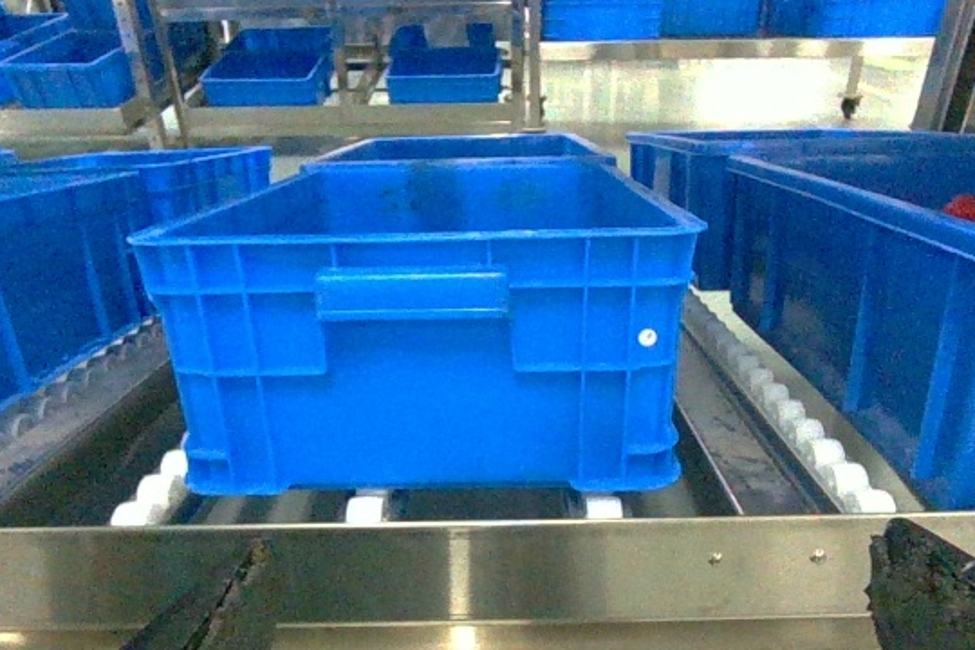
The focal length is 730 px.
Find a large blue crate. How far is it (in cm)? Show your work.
Pixel: (466, 324)
Edges: (165, 327), (678, 325)
Span in pixels = sqrt((678 - 165)**2 + (327 - 325)**2) = 513 px
True span ~ 29.1 cm
Distance from the camera = focal length * true span / span in pixels = 730 * 29.1 / 513 = 41.4 cm
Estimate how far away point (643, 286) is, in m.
0.39
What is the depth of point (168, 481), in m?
0.49
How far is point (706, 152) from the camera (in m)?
0.82
